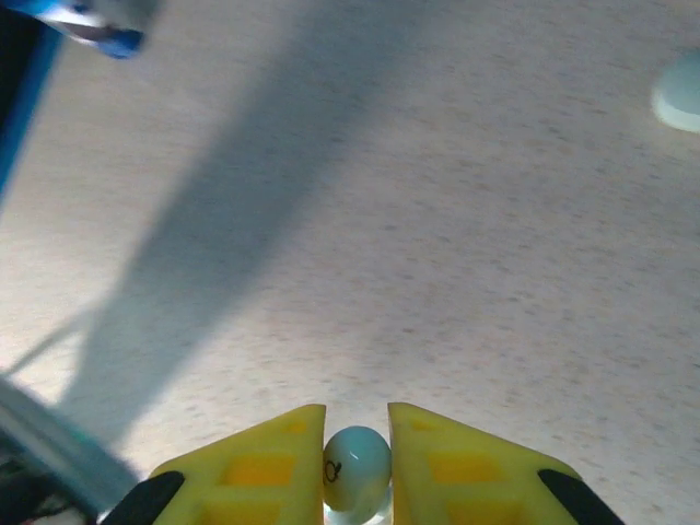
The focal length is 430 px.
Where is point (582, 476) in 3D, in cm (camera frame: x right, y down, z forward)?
(12.7, 11.5, 23.3)

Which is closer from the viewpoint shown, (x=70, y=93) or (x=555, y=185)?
(x=555, y=185)

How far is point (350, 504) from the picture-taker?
3.24 inches

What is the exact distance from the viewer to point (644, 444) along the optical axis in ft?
0.74

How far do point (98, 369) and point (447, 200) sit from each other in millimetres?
358

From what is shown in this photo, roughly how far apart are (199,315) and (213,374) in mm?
53

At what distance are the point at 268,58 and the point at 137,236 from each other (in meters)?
0.21

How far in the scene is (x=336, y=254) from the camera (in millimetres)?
324

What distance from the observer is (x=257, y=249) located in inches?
14.02

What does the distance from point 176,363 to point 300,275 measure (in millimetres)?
140

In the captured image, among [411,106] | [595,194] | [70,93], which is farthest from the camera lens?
[70,93]

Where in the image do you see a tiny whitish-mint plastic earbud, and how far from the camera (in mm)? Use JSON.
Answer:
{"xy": [356, 470], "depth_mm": 84}

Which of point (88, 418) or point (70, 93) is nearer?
point (88, 418)

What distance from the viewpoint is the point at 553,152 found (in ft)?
0.90

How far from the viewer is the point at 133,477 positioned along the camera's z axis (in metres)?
0.36

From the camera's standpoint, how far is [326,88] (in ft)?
1.18

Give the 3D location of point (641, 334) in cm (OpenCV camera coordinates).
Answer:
(16.1, 3.7, 23.5)

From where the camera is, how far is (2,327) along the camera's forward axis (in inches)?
19.15
